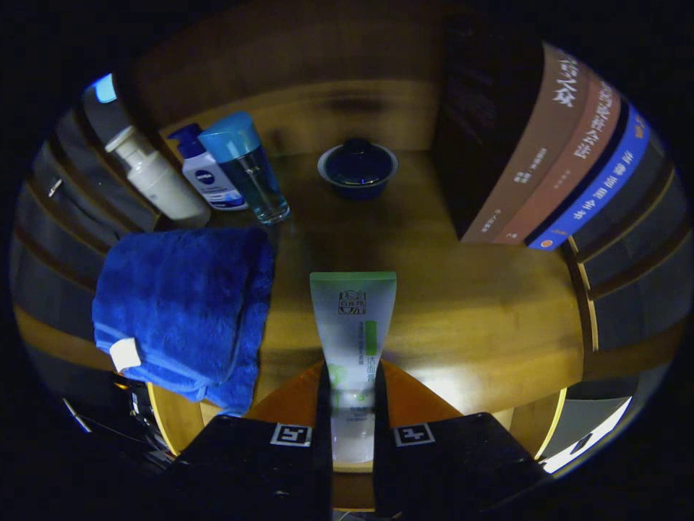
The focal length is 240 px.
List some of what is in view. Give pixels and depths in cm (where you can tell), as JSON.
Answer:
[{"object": "tube", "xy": [353, 325]}, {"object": "wooden countertop", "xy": [487, 318], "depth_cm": 17.0}]

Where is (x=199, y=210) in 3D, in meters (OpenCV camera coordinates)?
(-0.175, -0.069, 0.238)

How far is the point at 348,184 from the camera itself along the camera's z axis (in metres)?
0.193

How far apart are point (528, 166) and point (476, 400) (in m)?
0.200

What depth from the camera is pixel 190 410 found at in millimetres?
150

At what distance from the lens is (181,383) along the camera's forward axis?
0.129 metres

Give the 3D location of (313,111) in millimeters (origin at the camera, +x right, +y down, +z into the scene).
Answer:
(-38, -186, 208)

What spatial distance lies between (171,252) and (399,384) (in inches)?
7.62

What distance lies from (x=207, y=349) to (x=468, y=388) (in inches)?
7.78

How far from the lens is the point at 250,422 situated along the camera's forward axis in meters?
0.057

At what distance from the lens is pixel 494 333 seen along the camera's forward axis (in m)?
0.163

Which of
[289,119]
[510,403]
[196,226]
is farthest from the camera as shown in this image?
[196,226]

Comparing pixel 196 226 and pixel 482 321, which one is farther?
pixel 196 226

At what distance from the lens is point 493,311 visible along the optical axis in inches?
6.78

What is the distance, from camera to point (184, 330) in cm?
13.0

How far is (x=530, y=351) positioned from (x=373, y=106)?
1.033 feet

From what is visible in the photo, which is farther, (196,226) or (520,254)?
(196,226)

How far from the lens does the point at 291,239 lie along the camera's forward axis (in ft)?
0.741
